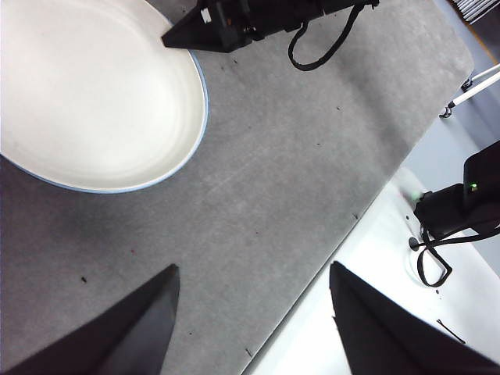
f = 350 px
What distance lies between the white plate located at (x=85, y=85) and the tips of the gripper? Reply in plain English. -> About 263 mm from the white plate located at (x=85, y=85).
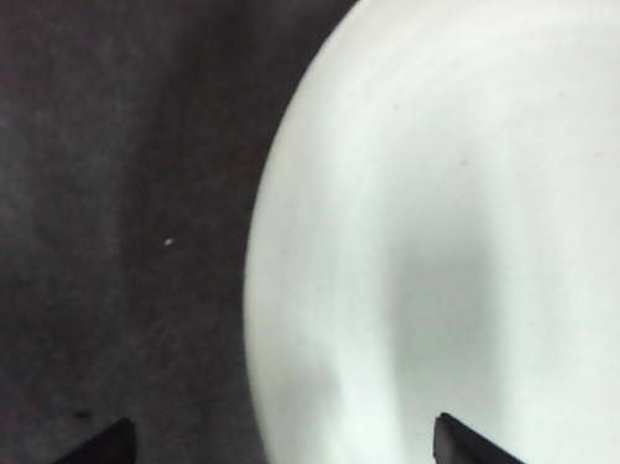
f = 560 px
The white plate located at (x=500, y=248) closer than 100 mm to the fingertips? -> yes
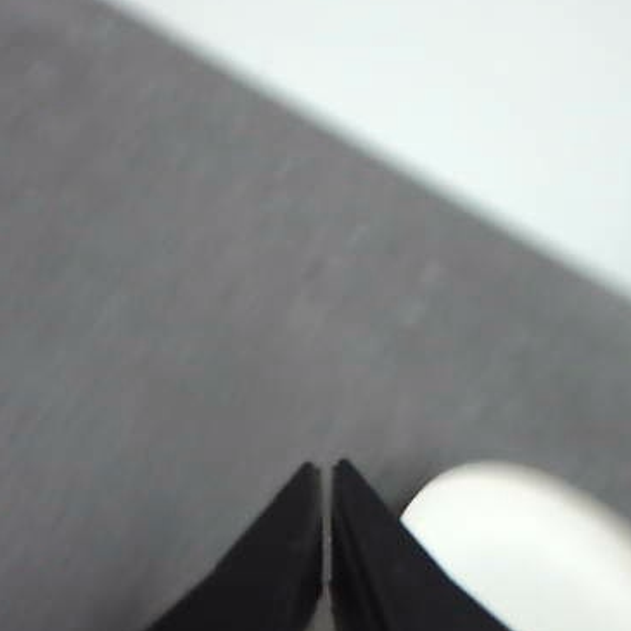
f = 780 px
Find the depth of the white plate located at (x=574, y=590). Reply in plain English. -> It's 362 mm away.
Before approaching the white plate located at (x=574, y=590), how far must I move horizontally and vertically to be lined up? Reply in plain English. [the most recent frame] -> Go 112 mm right and 182 mm down.
